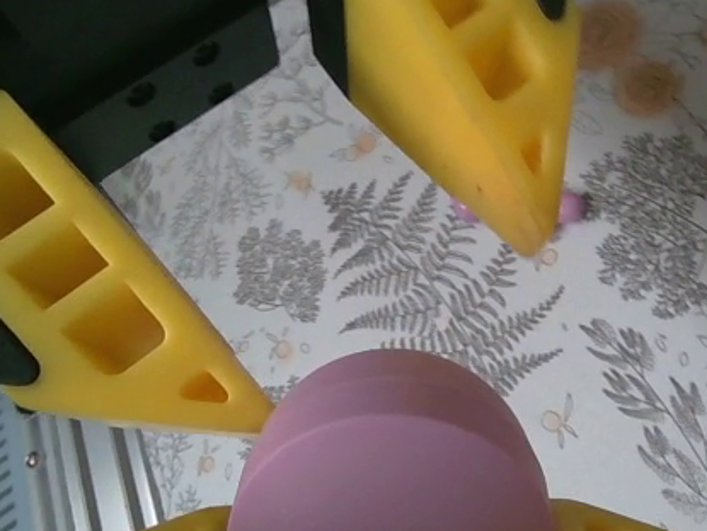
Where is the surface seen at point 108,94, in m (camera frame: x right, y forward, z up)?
(-0.048, 0.131, 0.033)

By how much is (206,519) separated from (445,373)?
36mm

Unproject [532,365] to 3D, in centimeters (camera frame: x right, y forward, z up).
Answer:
(7.8, 28.5, -4.3)

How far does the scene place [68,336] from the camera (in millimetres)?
90

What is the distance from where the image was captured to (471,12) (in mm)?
109

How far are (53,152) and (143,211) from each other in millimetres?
365

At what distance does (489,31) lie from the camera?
0.338 ft

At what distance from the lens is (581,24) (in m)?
0.329

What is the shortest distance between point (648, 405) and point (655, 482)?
0.029m

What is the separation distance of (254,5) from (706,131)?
0.735 ft

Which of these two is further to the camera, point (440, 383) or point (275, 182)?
point (275, 182)

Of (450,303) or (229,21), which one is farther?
(450,303)

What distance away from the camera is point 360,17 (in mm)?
115

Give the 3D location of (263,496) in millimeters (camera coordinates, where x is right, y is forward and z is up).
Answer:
(-10, 74, -26)

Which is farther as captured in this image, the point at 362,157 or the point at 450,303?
the point at 362,157

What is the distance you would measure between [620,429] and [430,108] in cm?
19.8

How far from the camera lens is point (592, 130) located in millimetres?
307

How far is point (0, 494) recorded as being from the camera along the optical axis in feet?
1.372

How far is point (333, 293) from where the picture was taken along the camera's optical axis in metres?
0.347

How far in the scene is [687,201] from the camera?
0.276m

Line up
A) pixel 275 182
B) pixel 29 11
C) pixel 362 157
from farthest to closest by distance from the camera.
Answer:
pixel 275 182, pixel 362 157, pixel 29 11

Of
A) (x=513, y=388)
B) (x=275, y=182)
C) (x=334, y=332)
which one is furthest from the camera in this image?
(x=275, y=182)
